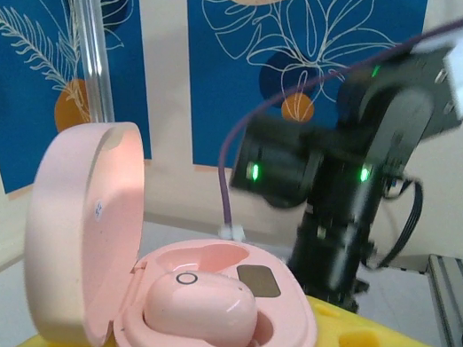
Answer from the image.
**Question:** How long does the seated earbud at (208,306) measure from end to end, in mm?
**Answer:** The real-world length of the seated earbud at (208,306) comes to approximately 21 millimetres.

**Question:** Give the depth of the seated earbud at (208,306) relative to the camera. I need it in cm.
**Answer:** From the viewpoint of this photo, the seated earbud at (208,306) is 6.1 centimetres away.

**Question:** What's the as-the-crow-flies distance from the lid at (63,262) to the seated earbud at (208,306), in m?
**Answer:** Straight-line distance, the lid at (63,262) to the seated earbud at (208,306): 0.026 metres.

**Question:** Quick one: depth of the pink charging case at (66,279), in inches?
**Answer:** Along the camera's viewing axis, the pink charging case at (66,279) is 2.0 inches out.

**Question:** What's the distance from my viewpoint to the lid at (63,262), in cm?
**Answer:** The z-distance from the camera to the lid at (63,262) is 4.9 centimetres.

